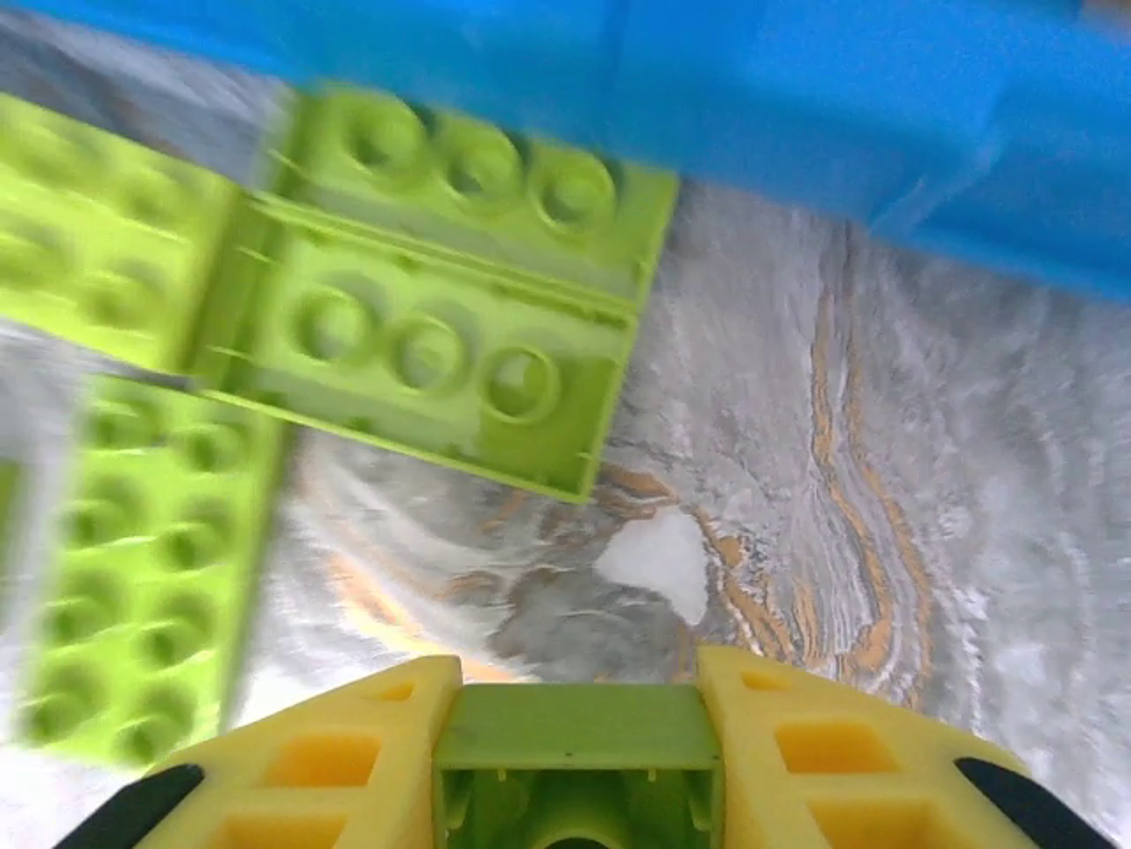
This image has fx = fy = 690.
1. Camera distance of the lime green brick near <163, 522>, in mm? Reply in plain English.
From the lens, the lime green brick near <163, 522> is about 113mm away.
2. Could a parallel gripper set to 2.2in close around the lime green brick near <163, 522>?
yep
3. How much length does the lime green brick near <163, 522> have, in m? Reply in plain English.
The longest side of the lime green brick near <163, 522> is approximately 0.061m.
